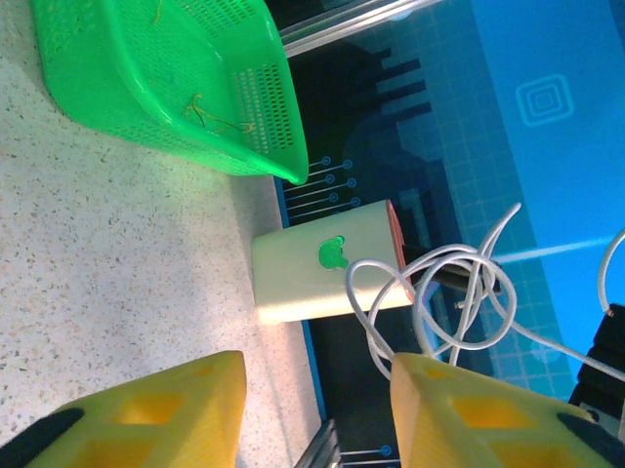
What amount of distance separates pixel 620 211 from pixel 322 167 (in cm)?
49.2

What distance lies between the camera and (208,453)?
0.219 feet

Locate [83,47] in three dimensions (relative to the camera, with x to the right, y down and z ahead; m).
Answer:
(-0.148, -0.121, 0.243)

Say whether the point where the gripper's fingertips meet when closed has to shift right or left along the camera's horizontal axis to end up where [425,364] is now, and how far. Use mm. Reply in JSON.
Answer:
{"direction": "right", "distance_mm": 23}

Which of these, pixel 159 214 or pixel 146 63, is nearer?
pixel 159 214

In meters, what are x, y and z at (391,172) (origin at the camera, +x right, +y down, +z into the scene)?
(0.144, -0.113, 0.698)

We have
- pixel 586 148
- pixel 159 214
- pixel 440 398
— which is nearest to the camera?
pixel 440 398

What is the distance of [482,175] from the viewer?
650 millimetres

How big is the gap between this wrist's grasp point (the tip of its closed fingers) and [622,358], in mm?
174

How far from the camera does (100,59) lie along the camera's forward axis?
237 millimetres

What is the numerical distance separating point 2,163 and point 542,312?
700 mm

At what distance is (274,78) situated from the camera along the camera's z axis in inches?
22.51

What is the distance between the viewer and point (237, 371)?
0.087 metres

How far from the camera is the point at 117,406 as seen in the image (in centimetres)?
6.6

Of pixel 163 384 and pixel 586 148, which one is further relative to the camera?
pixel 586 148

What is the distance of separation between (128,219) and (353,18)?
1.939 ft

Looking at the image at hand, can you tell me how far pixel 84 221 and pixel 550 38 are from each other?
2.409 ft

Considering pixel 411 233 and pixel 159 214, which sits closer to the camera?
pixel 159 214

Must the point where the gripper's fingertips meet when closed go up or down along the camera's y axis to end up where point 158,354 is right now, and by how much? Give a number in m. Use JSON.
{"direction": "down", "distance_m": 0.070}

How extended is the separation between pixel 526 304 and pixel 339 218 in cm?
36.0

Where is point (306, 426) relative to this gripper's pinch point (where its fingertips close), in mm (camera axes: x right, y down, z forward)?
(-11, 264, 491)

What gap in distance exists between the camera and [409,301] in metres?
0.495

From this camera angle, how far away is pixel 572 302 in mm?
596

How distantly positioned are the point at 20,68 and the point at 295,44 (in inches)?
22.58

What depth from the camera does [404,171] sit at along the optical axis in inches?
27.21

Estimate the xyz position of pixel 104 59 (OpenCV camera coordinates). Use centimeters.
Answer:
(-12.9, -10.8, 23.5)

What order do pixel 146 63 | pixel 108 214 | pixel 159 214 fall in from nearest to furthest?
pixel 108 214 < pixel 159 214 < pixel 146 63
